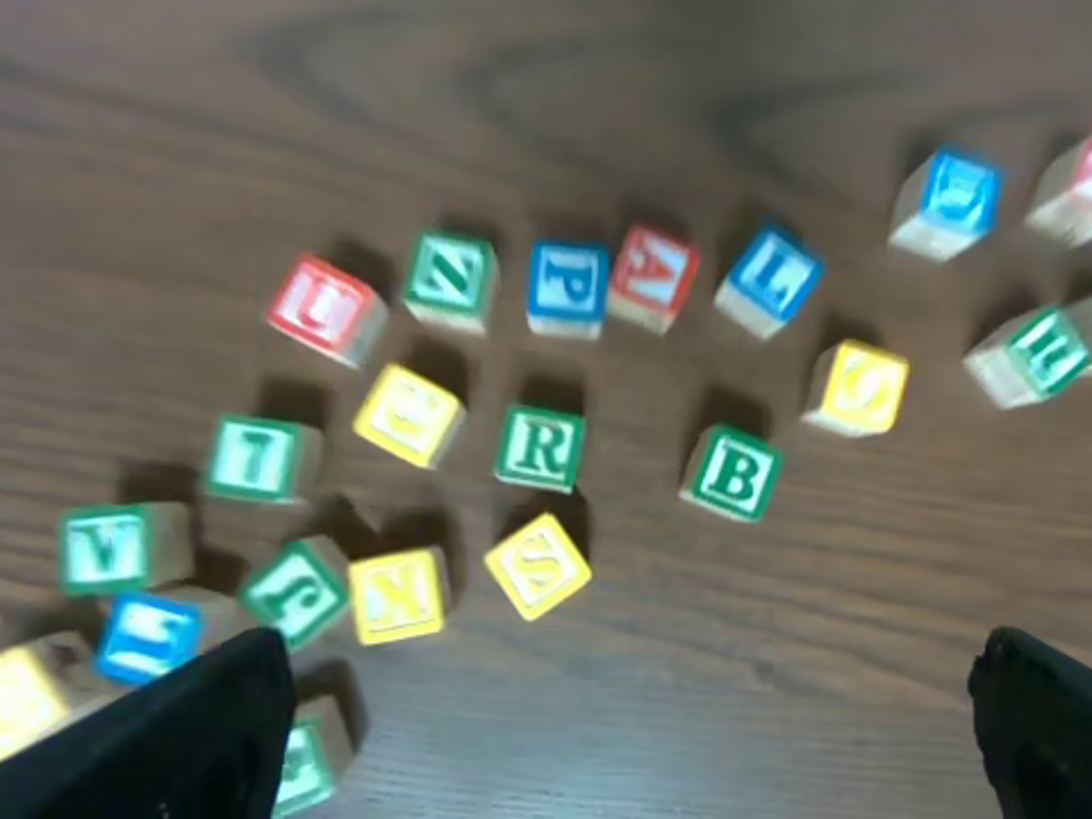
how far between the blue-lettered cube at (774, 274) and the yellow cube at (401, 581)
Reply in plain English.
Answer: Looks like 7.3 inches.
Not the length, the width: how wide is the block at (410, 412)? Reply in plain English.
Answer: Around 1.4 inches across.
Please tell me the depth of the block at (410, 412) as seen from the camera. Reply in plain English.
Answer: Looks like 11.0 inches.
Estimate the blue-lettered cube at (774, 274)'s real width, not how big it looks in the image. Reply in plain English.
Answer: Probably around 1.2 inches.
Any idea how wide the yellow cube at (401, 581) is? Reply in plain English.
Answer: Best guess: 1.3 inches.
